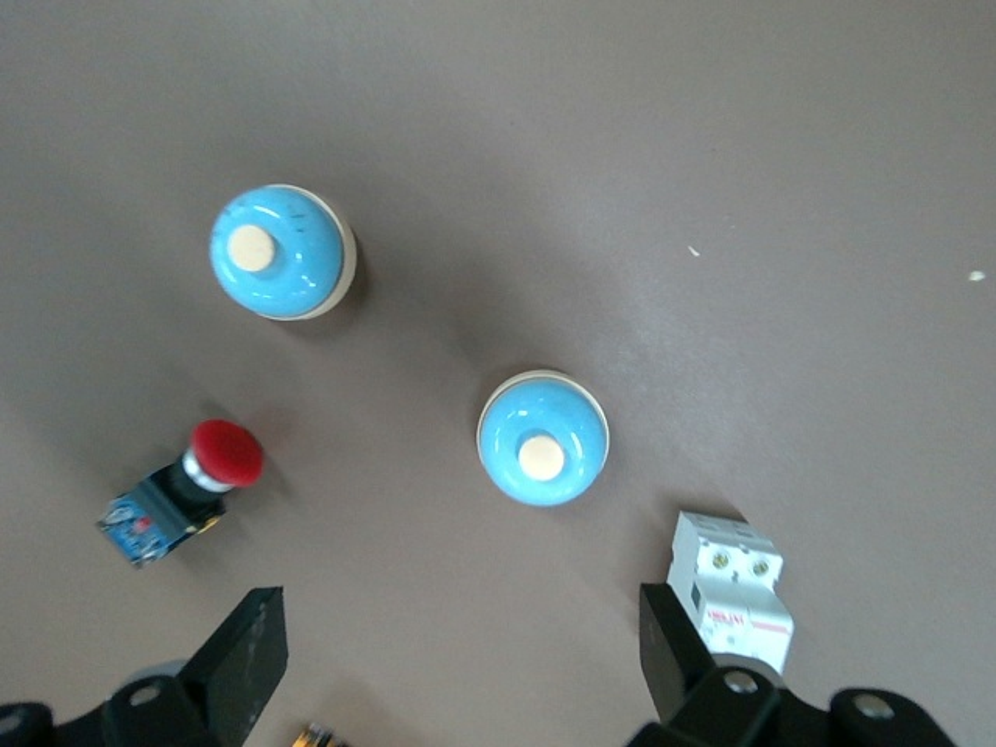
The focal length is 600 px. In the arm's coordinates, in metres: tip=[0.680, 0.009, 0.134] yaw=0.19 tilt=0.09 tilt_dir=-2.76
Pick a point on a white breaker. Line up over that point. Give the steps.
White breaker: pixel (727, 590)
Spot straight below the gripper: (496, 476)
Gap right in the picture ≈ 0.098 m
Gap up in the picture ≈ -0.042 m
Picture right, in the arm's axes = (cos(yaw), sin(yaw)) = (cos(0.19), sin(0.19)) = (0.982, 0.189)
Picture up, in the arm's axes = (-sin(yaw), cos(yaw)) = (-0.189, 0.982)
Move = gap right × picture right + gap up × picture up = 0.098 × (0.982, 0.189) + (-0.042) × (-0.189, 0.982) = (0.104, -0.023) m
New position = tip + move = (0.680, 0.009) + (0.104, -0.023) = (0.784, -0.014) m
Length of the move = √(0.104² + (-0.023)²) = 0.107 m
Lined up before moving (within 0.02 m)? 0.107 ≥ 0.02, so no
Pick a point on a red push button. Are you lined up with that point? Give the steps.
Red push button: pixel (193, 475)
Spot straight below the gripper: (496, 476)
Gap right in the picture ≈ -0.145 m
Gap up in the picture ≈ -0.002 m
Picture right, in the arm's axes = (cos(yaw), sin(yaw)) = (cos(0.19), sin(0.19)) = (0.982, 0.189)
Picture up, in the arm's axes = (-sin(yaw), cos(yaw)) = (-0.189, 0.982)
Move = gap right × picture right + gap up × picture up = -0.145 × (0.982, 0.189) + (-0.002) × (-0.189, 0.982) = (-0.142, -0.029) m
New position = tip + move = (0.680, 0.009) + (-0.142, -0.029) = (0.538, -0.020) m
Length of the move = √((-0.142)² + (-0.029)²) = 0.145 m
Lined up (within 0.02 m)? 0.145 ≥ 0.02, so no
